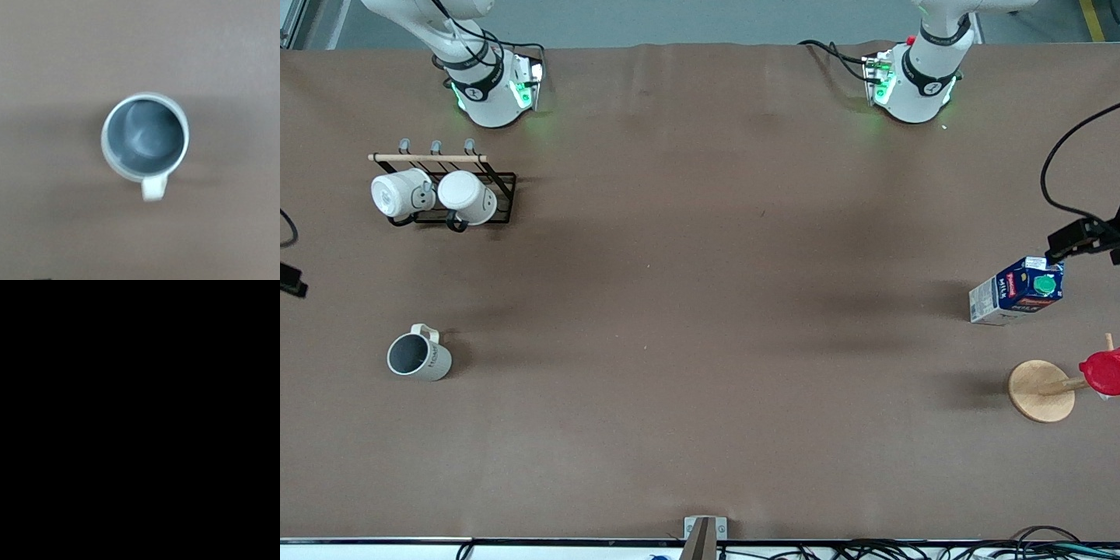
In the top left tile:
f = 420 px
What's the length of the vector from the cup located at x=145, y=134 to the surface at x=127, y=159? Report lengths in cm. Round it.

4cm.

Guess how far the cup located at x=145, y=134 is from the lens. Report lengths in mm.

494mm.

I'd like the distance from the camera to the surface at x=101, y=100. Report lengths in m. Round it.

0.51m.

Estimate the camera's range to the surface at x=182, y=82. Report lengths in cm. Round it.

50cm.

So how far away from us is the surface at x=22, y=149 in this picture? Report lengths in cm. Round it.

53cm.

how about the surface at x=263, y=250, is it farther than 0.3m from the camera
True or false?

True.

